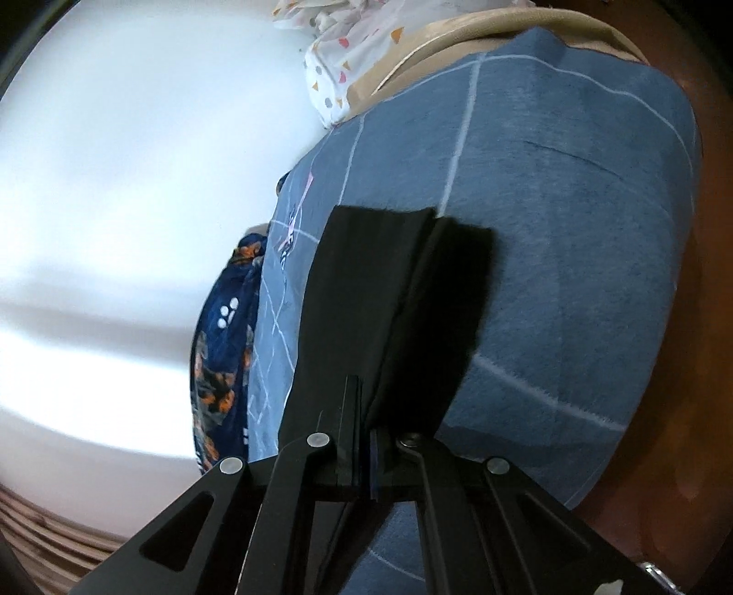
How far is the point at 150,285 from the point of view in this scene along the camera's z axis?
58.6 cm

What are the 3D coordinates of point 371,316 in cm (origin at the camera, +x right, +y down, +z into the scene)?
(0.3, 0.2, 12.5)

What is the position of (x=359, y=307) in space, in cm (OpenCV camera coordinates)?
(-0.3, -0.2, 13.9)

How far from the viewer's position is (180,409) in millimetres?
704

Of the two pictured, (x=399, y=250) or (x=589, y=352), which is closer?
(x=589, y=352)

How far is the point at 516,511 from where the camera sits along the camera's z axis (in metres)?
0.047

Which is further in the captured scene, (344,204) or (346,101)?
(346,101)

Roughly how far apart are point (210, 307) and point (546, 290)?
2.329ft

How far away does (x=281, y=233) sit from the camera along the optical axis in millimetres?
405

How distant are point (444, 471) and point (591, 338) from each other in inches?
2.02

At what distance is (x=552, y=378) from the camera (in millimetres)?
63

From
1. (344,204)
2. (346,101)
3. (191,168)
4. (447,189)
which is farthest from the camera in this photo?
(191,168)

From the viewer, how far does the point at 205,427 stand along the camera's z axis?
574 mm

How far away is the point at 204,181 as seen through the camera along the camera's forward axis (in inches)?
22.58

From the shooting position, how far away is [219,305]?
0.618 m

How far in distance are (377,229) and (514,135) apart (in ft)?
0.271

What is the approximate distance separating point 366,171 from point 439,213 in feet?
0.281

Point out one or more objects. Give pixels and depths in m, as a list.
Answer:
- pants (380, 293): 0.122 m
- bedsheet (572, 229): 0.058 m
